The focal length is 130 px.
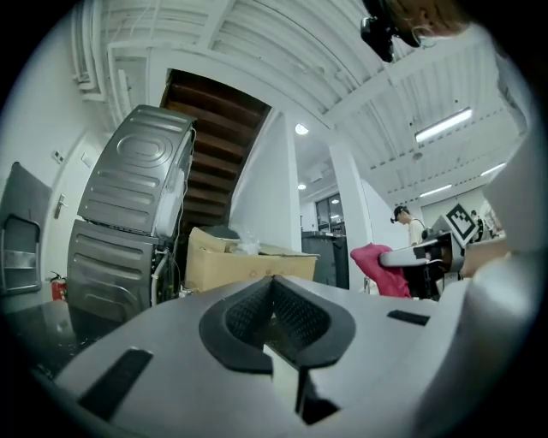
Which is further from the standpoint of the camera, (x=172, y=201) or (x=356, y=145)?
(x=356, y=145)

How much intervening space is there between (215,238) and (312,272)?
0.66 meters

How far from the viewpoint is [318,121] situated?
1.37 metres

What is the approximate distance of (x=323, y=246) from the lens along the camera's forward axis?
1.19 m

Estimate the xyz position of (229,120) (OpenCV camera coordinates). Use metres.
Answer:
(-0.536, -1.192, 1.366)

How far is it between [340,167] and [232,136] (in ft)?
4.87

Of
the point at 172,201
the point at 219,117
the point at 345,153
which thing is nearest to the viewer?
the point at 172,201

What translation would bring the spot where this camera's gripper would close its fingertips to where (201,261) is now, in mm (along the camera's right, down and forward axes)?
(-236, 99, 266)

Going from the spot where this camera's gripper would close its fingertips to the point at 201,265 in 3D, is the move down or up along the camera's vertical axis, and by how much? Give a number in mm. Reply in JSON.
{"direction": "down", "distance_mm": 113}

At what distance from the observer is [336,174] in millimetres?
1582

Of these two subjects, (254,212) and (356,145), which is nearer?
(254,212)

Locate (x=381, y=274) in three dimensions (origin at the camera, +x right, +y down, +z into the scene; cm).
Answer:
(17.9, 9.7, 16.1)

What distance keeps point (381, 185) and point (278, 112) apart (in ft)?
11.54

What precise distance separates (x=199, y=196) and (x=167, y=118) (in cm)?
137.8

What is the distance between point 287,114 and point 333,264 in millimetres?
1783

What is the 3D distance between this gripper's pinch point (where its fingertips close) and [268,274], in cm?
38.9

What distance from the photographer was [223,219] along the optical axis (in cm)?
232.8

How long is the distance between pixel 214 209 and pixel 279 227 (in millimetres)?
1565

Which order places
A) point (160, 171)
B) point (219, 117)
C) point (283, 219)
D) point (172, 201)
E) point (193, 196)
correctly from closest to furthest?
point (160, 171), point (172, 201), point (283, 219), point (219, 117), point (193, 196)

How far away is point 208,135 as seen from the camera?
4.635ft

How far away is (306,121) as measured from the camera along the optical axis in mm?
1391

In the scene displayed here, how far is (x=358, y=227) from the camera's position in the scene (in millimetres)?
1242

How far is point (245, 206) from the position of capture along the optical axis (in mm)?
1792

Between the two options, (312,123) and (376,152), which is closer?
(312,123)

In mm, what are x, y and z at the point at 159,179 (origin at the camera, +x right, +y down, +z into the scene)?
(-593, -188, 543)

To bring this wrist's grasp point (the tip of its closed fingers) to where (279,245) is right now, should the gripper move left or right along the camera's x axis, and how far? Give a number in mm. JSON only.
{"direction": "right", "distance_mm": 52}

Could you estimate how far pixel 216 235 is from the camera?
123.4cm
